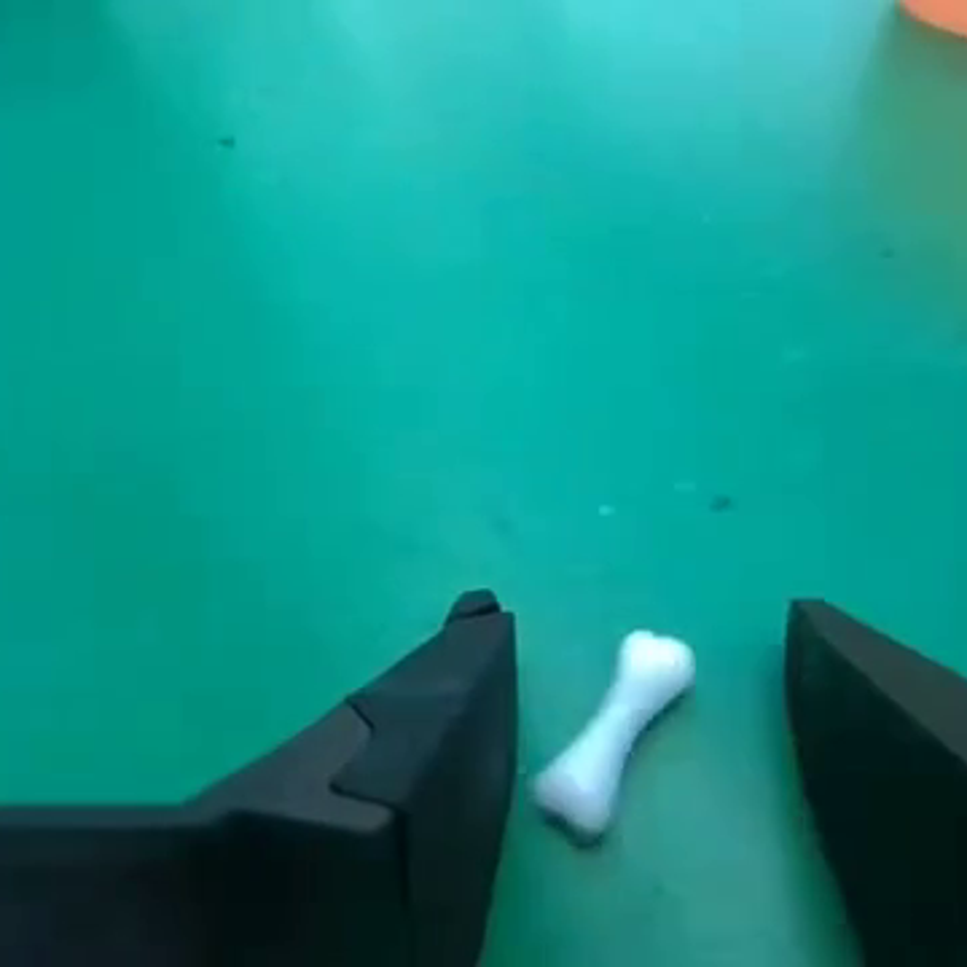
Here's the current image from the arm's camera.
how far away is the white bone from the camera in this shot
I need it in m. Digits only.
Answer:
0.098
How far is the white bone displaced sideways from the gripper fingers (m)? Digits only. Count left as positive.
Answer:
+0.006
